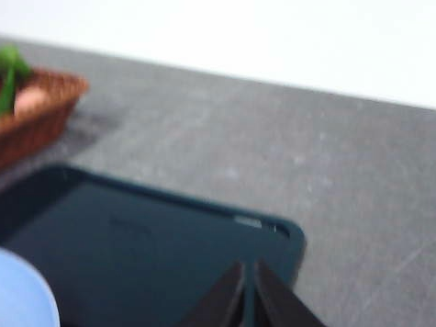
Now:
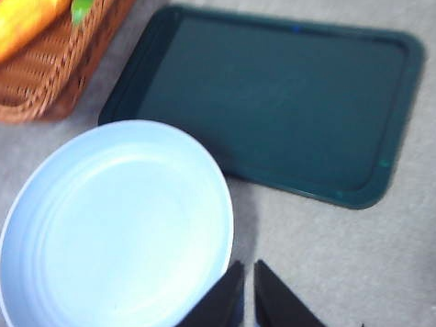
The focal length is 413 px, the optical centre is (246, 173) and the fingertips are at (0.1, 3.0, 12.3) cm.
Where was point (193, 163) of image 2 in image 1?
[27, 300]
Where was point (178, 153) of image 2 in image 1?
[17, 288]
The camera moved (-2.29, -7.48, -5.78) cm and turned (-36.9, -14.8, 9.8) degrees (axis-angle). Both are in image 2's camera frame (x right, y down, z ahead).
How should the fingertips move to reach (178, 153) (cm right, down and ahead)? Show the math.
Match in image 1: (17, 288)
Lens distortion: small
With the camera's turn undone = (17, 288) rotated by (36.9, 14.8, -9.8) degrees = (140, 40)
Disparity in y = 40 − 153 = -113 px
Pixels from centre = 40 − 173 = -133 px
Depth = (focal length × move down − pixels from centre × move ahead) ÷ disparity = (413 × (-7.48) − (-133) × (-5.78)) ÷ (-113) = (-3089.24 − 768.74) ÷ (-113) = -3857.98 ÷ (-113) = 34.1 cm
Right of the camera = (x − centre x) × depth ÷ focal length = (178 − 246) × 34.1 ÷ 413 = -5.6 cm
Down from the camera = (y − centre y) × depth ÷ focal length = (153 − 173) × 34.1 ÷ 413 = -1.7 cm
From the fingertips = (right, down, depth) − fingertips = (-5.6, -1.7, 34.1) − (0.1, 3.0, 12.3) = (-5.7, -4.7, 21.8) cm
Would closing now pinch that exact spot? no
